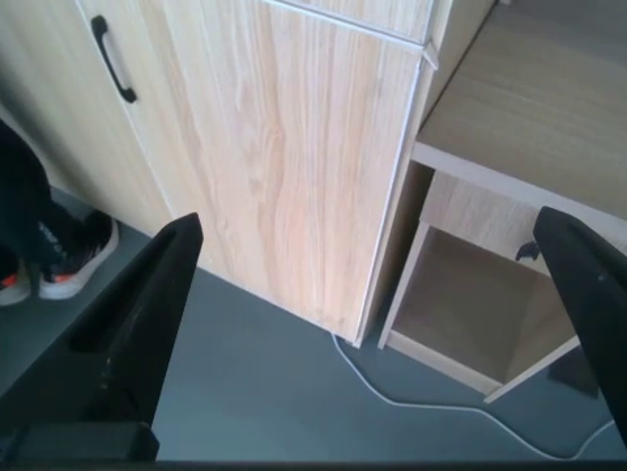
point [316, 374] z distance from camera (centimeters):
98
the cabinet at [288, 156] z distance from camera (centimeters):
54
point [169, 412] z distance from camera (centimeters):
93
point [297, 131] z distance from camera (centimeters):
50
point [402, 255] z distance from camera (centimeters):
75
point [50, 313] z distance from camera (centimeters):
107
